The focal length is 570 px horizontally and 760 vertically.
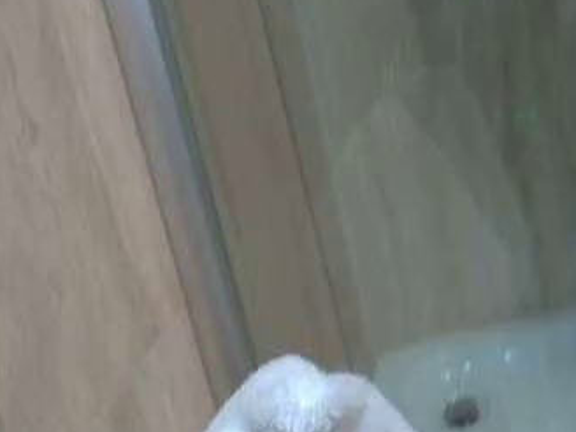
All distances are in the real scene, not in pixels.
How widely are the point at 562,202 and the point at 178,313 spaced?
0.338 m

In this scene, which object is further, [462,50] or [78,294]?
[462,50]

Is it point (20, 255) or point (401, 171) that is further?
point (401, 171)

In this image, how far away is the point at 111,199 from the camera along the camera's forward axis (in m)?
0.452

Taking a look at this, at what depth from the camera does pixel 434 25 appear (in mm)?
477

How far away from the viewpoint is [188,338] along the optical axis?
531 millimetres

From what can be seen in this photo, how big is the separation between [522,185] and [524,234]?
32 millimetres

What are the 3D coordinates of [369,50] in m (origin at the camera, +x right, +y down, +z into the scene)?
(0.067, -0.103, 0.490)

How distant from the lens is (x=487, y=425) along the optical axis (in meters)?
0.528

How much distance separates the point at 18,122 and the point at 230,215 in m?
0.213

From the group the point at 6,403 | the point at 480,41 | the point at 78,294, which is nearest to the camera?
the point at 6,403

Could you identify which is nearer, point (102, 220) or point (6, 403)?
point (6, 403)

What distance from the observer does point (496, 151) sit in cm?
48.5

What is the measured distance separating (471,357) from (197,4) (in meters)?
0.340

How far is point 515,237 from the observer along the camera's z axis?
0.493 m

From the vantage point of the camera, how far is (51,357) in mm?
355

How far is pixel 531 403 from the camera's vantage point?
516 millimetres

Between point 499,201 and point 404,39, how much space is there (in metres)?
0.129

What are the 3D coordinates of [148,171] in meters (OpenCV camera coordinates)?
(-0.127, -0.030, 0.516)

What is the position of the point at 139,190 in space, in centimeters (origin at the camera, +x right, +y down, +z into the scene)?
(-13.0, -1.6, 49.7)

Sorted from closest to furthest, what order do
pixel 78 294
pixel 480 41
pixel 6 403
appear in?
pixel 6 403 → pixel 78 294 → pixel 480 41

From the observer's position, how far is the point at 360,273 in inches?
20.69

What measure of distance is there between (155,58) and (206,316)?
0.183 m
